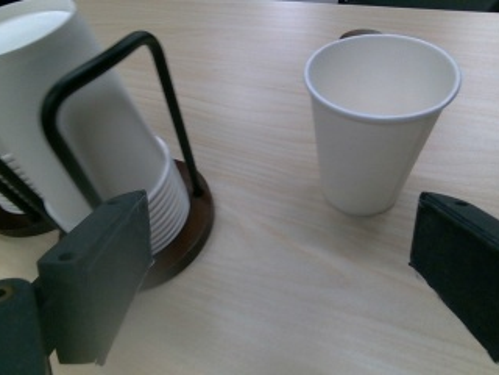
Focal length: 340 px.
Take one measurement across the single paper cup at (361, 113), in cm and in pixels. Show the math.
True size ~ 9.7 cm
Endpoints: (321, 183), (406, 36)
Size in the image = sqrt((406 - 321)**2 + (183 - 36)**2) = 170 px
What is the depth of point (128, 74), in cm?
38.4
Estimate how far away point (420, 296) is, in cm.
18.6
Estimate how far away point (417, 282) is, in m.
0.19
